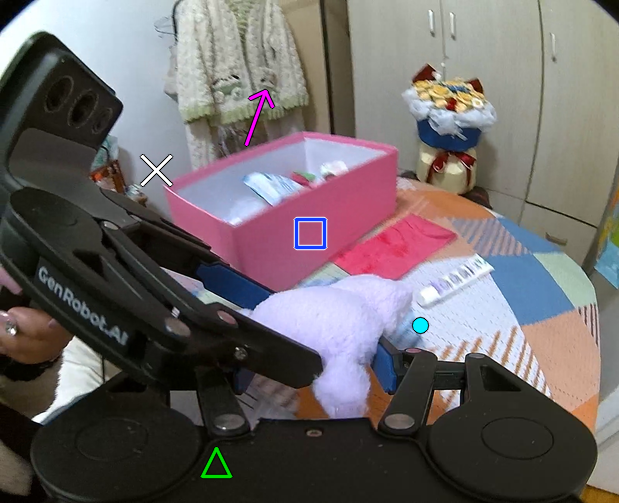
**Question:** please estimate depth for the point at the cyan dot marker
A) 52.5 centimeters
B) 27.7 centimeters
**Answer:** B

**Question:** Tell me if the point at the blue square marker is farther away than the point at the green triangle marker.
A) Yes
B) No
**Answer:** A

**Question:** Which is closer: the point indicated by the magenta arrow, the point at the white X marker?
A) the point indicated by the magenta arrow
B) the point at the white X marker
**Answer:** A

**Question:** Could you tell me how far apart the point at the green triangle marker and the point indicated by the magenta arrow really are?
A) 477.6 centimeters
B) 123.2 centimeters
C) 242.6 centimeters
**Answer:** B

